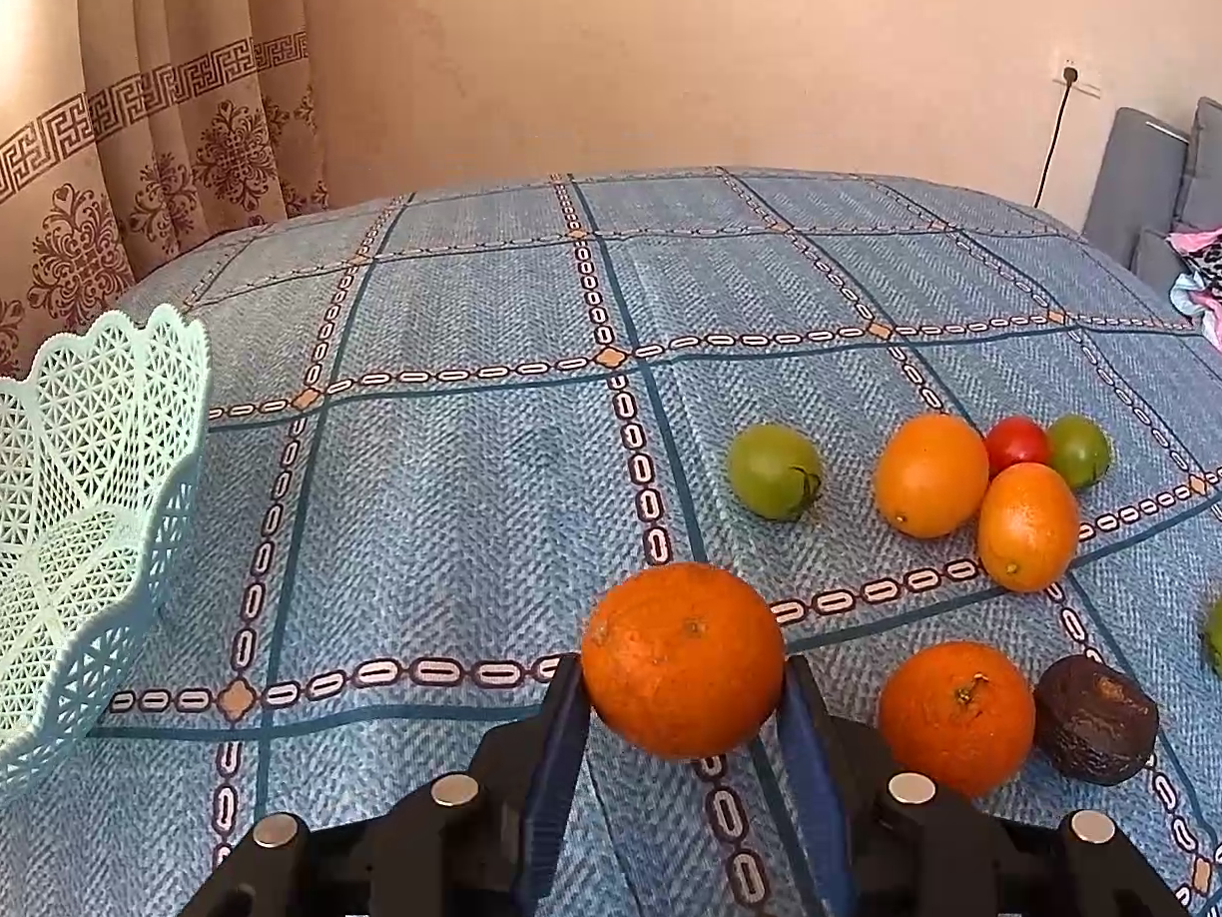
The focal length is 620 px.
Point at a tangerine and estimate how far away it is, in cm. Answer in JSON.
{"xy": [682, 652], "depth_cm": 10.0}
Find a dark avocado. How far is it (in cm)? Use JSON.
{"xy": [1097, 724], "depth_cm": 11.7}
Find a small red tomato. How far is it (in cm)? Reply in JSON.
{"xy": [1014, 441], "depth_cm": 19.4}
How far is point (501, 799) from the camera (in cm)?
7.4
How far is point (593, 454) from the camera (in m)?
0.202
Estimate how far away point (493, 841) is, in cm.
6.8
